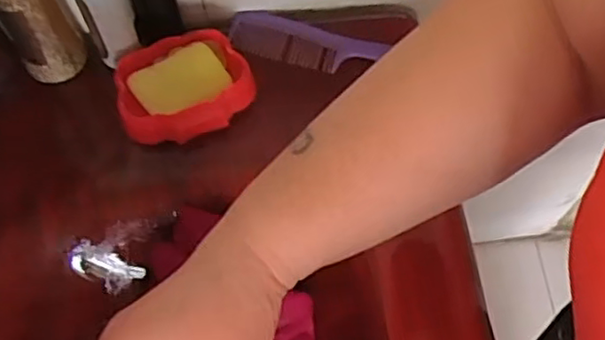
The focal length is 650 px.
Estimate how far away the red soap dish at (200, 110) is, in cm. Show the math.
Edge pixels: (118, 112), (249, 65)
Physical size: about 12.4 cm
Apparent size = sqrt((249 - 118)^2 + (112 - 65)^2) = 139 px
Depth = focal length * physical size / apparent size = 650 * 12.4 / 139 = 58.0 cm
